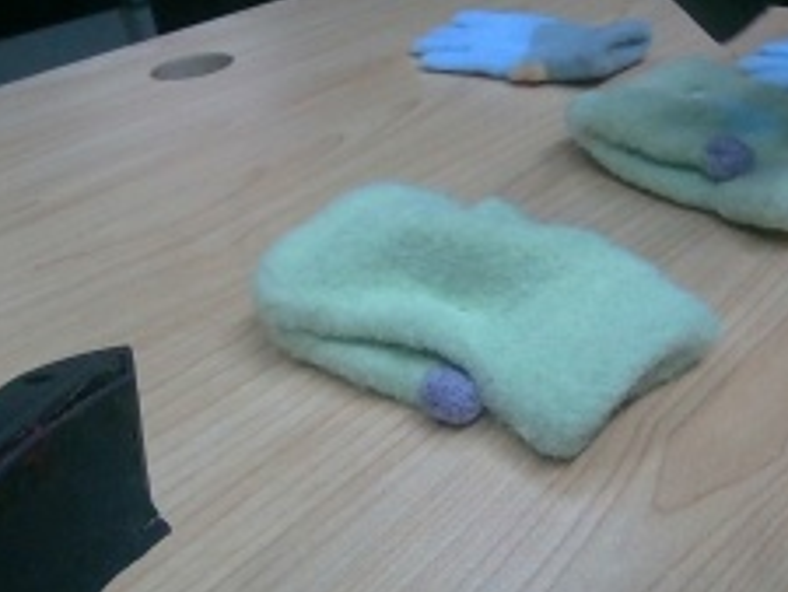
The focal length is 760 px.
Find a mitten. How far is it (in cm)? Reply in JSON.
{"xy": [481, 310], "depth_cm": 19.4}
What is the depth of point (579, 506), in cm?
16.5
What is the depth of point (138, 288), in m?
0.253
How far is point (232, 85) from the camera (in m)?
0.420
